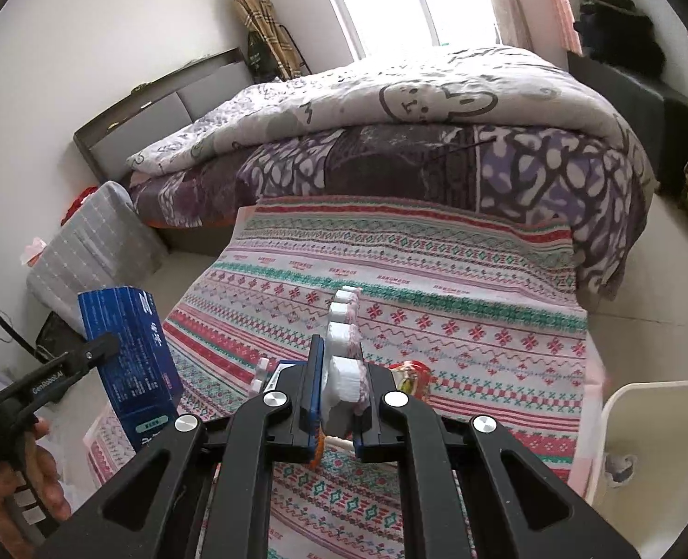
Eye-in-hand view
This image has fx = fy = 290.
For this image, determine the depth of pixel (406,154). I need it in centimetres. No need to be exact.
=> 41 centimetres
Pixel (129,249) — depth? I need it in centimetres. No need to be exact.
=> 110 centimetres
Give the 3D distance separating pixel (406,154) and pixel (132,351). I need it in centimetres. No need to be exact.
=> 44 centimetres
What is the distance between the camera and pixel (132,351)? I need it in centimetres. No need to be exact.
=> 19 centimetres
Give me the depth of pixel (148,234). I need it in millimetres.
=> 1169 millimetres
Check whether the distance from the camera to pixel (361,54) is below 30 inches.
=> No
